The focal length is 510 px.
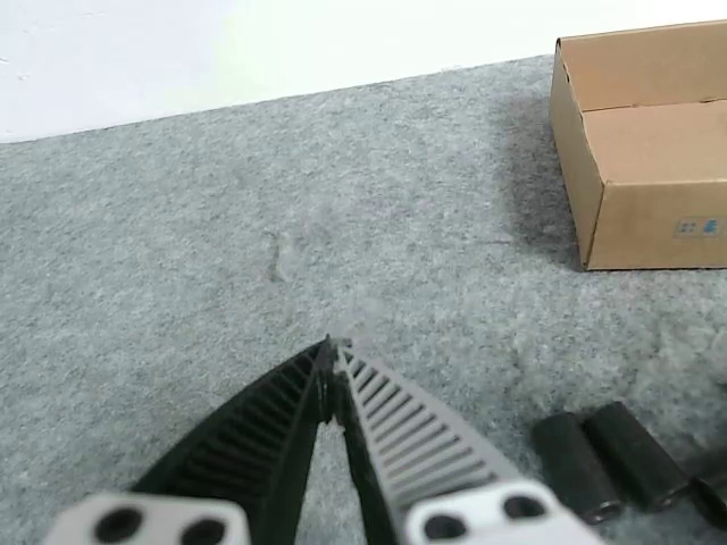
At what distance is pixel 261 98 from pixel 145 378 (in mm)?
280

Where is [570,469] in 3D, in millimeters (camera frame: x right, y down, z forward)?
(70, 66, 174)

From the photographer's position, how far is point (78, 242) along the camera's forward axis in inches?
13.51

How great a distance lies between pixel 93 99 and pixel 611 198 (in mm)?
426

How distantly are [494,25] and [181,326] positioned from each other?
32.2 cm

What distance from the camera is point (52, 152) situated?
443 millimetres

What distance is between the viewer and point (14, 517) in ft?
0.697

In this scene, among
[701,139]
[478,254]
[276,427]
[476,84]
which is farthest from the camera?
[476,84]

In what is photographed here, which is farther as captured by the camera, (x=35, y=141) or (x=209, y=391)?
(x=35, y=141)

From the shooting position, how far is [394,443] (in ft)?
0.302

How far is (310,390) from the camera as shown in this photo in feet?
0.368

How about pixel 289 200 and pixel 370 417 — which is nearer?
pixel 370 417

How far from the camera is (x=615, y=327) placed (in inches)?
8.84

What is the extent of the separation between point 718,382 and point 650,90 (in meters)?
0.209

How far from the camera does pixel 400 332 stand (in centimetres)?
24.4

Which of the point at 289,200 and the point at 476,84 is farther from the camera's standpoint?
the point at 476,84

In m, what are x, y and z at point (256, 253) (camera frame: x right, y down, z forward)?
(-0.063, -0.013, 0.303)

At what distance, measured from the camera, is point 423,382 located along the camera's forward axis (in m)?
0.222

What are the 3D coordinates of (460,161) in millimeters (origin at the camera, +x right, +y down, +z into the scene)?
(63, -74, 331)

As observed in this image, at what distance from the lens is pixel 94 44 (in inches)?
16.22

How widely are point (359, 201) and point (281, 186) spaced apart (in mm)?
61

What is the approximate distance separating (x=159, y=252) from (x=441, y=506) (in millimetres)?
287

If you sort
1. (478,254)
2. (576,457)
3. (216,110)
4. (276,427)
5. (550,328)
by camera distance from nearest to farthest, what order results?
(276,427) < (576,457) < (550,328) < (478,254) < (216,110)
